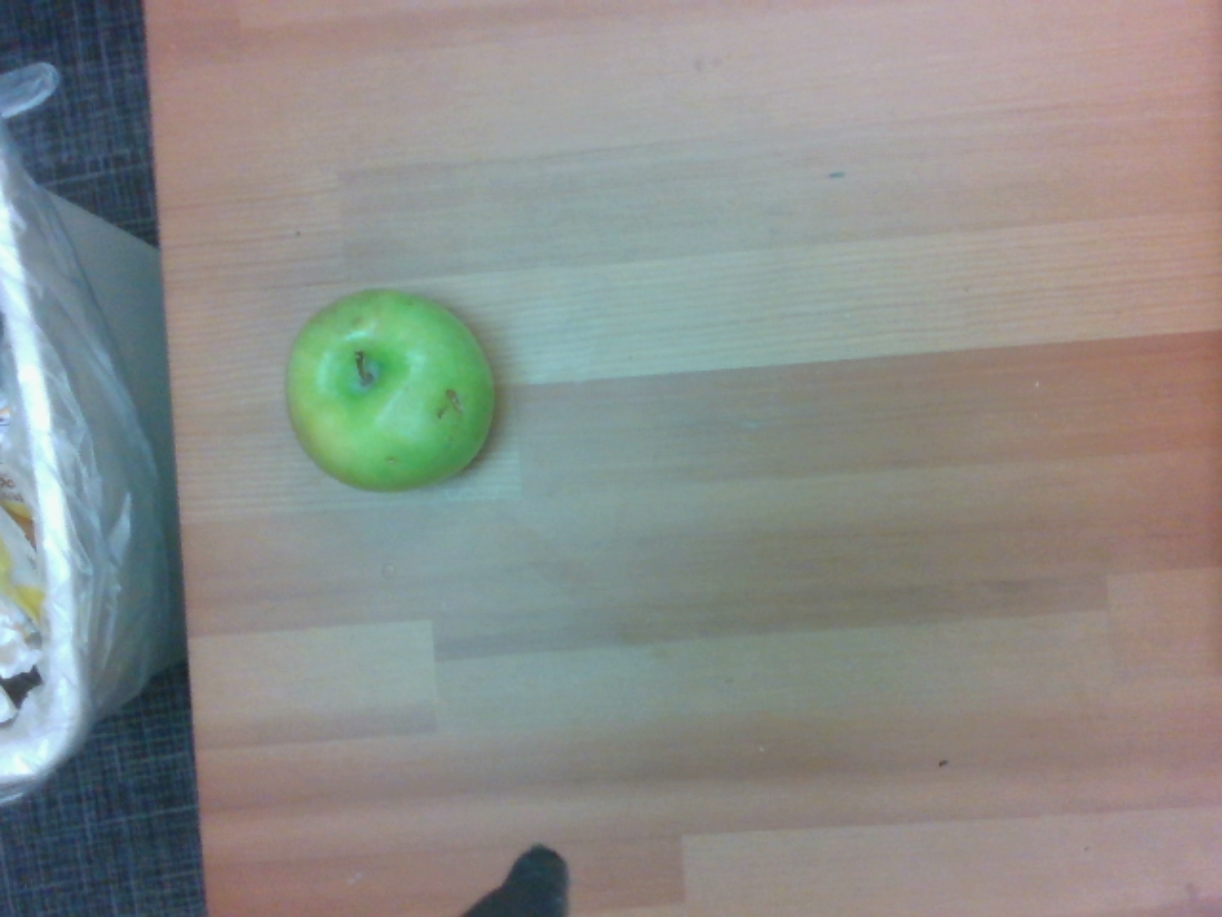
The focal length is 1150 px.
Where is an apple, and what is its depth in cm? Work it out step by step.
Location: (390, 390)
Endpoints: (287, 389), (493, 389)
Span in the image = 493 − 287 = 206 px
Actual span ≈ 6.5 cm
Distance = focal length × actual span ÷ span in the image = 1150 × 6.5 ÷ 206 = 36.3 cm
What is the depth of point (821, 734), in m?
0.397
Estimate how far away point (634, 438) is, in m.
0.401
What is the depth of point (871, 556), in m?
0.397
